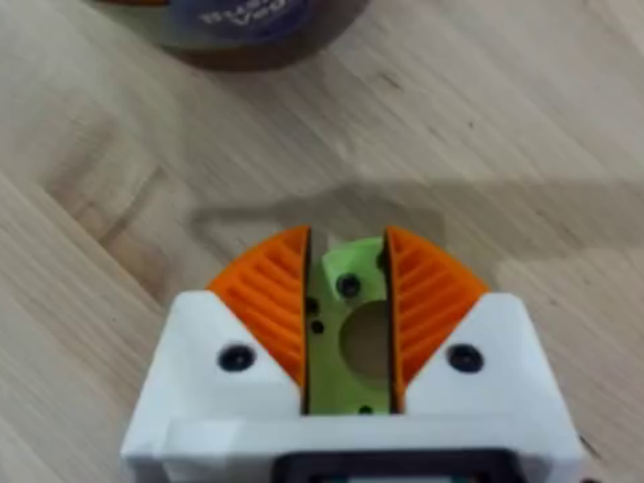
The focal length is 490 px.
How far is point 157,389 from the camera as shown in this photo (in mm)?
132

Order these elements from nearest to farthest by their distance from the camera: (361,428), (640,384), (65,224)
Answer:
(361,428) → (640,384) → (65,224)

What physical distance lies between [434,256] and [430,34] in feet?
0.34

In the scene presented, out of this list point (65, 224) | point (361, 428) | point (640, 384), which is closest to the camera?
point (361, 428)

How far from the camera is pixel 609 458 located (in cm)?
20.9

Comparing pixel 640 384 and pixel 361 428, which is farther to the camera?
pixel 640 384

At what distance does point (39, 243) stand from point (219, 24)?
136mm

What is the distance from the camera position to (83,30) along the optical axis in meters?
0.23

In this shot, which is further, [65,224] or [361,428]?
[65,224]

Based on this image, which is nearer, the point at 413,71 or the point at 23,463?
the point at 413,71

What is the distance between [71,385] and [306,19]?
0.646 ft

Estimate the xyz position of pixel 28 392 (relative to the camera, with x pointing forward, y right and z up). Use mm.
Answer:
(235, -137, -71)

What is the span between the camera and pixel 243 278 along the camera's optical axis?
6.80 inches

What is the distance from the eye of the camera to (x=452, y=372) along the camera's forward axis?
129 millimetres

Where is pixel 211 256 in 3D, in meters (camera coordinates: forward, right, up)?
(0.225, -0.050, -0.007)

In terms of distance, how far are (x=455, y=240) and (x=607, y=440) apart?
10.8 centimetres

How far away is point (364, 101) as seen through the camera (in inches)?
8.54

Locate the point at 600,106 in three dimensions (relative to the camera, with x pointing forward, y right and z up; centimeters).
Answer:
(20.7, 12.0, 5.8)

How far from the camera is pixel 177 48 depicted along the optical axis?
0.23 m

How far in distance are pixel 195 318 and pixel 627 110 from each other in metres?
0.20

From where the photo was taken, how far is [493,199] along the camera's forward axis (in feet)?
0.70

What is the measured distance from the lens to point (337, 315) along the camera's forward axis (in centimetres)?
20.0

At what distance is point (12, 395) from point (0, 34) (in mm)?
169
